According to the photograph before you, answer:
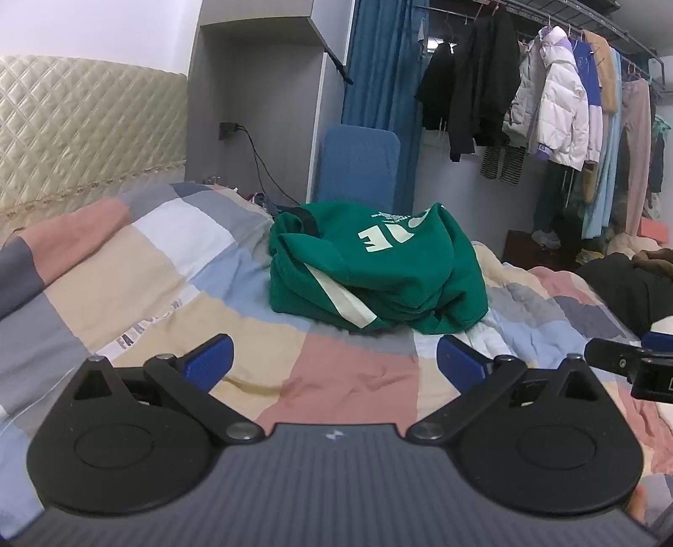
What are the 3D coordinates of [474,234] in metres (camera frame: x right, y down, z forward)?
(1.148, -0.260, 2.456)

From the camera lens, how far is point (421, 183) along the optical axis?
2352 mm

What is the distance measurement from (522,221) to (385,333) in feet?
7.918

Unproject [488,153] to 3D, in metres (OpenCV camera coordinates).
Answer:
(1.105, -0.817, 2.014)

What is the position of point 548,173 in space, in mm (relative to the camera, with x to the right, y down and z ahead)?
(1719, -752, 2073)

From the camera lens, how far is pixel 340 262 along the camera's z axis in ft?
1.649

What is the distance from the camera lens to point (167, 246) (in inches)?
22.38

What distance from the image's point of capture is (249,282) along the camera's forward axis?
24.38 inches

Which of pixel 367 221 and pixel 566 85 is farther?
pixel 566 85

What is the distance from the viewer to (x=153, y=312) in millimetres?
448

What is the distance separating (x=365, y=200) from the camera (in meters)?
1.507

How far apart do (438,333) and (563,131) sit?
50.97 inches

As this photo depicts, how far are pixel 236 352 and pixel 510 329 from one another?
0.481m

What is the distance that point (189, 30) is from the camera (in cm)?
93.7

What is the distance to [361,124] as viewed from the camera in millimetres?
2137

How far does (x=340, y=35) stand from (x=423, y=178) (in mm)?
1277

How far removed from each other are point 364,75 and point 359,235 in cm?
185.7

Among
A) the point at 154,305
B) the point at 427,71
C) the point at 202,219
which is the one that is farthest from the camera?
the point at 427,71

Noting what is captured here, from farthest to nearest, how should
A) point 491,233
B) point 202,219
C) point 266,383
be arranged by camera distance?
1. point 491,233
2. point 202,219
3. point 266,383

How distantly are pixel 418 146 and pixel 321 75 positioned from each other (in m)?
1.075

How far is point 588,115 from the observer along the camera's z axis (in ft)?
3.351

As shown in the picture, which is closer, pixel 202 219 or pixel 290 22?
pixel 202 219

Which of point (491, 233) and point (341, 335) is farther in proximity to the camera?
point (491, 233)
